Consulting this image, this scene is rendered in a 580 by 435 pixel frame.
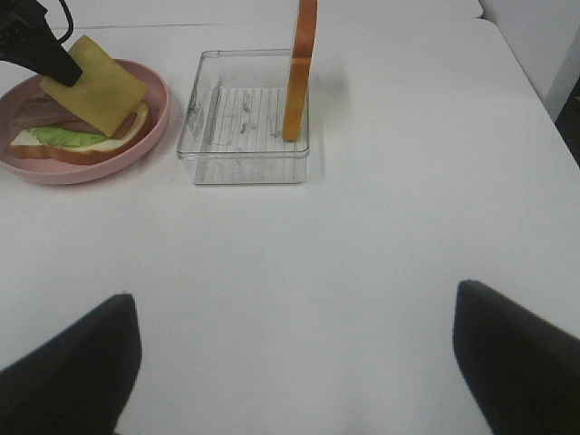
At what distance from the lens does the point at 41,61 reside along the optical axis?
1.395ft

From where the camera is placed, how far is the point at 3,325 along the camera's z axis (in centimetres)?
38.3

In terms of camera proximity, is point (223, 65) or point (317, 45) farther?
point (317, 45)

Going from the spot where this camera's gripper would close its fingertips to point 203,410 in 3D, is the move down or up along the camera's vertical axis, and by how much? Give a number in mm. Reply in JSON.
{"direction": "down", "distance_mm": 121}

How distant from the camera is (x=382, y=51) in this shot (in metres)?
0.631

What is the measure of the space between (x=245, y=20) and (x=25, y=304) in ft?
1.651

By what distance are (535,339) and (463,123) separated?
0.482 meters

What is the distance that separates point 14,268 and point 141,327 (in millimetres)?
144

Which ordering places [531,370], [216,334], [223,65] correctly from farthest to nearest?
[223,65] → [216,334] → [531,370]

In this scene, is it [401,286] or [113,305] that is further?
[401,286]

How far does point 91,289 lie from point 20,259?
8.3 cm

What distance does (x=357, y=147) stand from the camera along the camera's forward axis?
50.9cm

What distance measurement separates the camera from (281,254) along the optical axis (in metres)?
0.419

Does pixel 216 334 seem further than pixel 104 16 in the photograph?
No

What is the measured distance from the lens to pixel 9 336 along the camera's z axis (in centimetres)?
37.6

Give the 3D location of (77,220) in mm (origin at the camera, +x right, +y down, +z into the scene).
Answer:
(-212, 19, 455)

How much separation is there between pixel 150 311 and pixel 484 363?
1.079 ft

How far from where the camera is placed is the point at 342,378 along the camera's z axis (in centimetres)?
34.3

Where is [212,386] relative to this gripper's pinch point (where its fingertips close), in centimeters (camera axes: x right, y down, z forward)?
(-5.9, 10.8, 22.3)

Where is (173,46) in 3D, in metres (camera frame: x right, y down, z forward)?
(-0.169, -0.224, 0.660)

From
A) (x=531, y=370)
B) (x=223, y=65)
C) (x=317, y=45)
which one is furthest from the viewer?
(x=317, y=45)

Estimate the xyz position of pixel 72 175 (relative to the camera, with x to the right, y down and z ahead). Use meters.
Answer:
(-0.221, -0.026, 0.463)

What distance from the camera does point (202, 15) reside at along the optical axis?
0.713 m

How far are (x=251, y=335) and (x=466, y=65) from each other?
0.456 m

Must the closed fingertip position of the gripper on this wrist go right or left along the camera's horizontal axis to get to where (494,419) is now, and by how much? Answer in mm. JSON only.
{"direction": "right", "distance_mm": 46}

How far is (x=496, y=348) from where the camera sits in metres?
0.100

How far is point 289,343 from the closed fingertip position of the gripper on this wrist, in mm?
256
